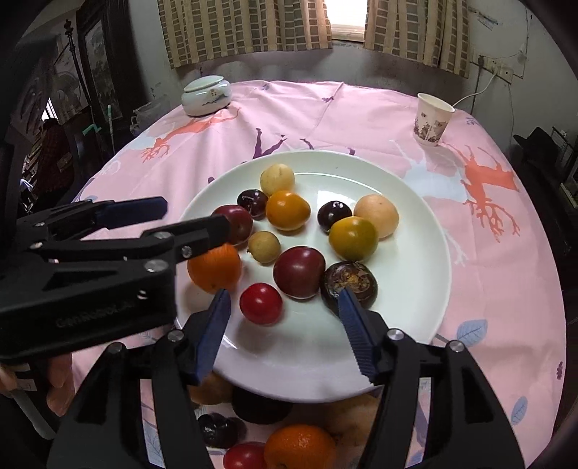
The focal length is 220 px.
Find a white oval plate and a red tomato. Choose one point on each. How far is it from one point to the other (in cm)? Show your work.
White oval plate: pixel (302, 359), depth ≈ 14.7 cm
Red tomato: pixel (259, 302), depth ≈ 15.2 cm
Offset in the image plane ≈ 5.4 cm
Depth offset = 15.2 − 14.7 = 0.5 cm
Total distance = √(offset in the image plane² + depth offset²) = √(5.4² + 0.5²) = 5.4 cm
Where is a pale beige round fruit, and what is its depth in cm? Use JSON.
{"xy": [374, 207], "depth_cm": 19.3}
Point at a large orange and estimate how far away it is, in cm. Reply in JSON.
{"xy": [215, 269], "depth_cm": 15.8}
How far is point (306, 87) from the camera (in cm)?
50.2
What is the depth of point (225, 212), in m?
0.194
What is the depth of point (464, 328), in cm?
14.0
